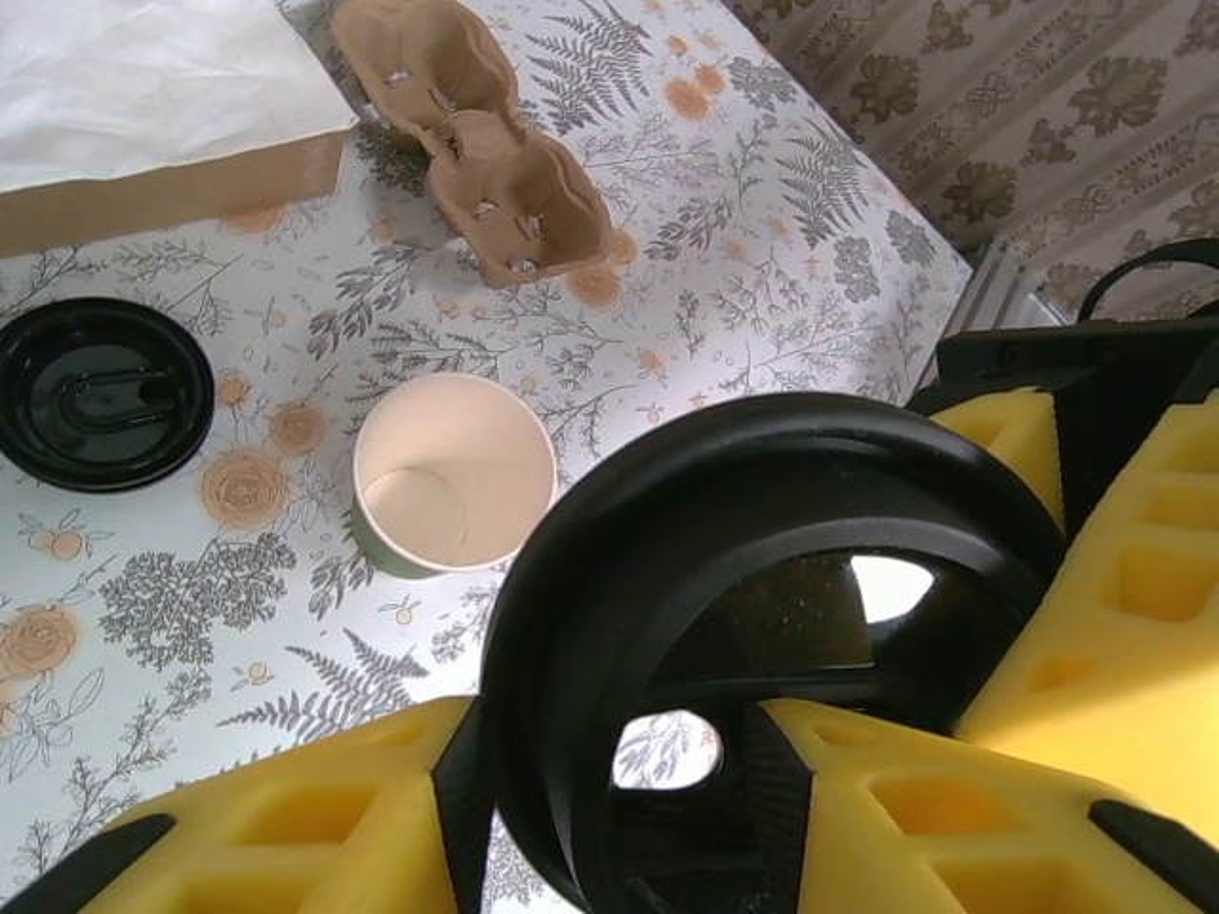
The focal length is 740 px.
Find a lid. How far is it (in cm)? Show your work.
Location: (107, 389)
Edges: (107, 299), (107, 490)
Size in the image = 490 - 299 = 191 px
Physical size ≈ 9.0 cm
Depth = focal length · physical size / size in the image = 740 · 9.0 / 191 = 34.9 cm
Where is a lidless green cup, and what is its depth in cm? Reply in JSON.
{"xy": [454, 475], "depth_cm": 41.7}
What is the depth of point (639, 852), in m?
0.094
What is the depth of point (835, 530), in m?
0.084
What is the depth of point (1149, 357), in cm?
12.0
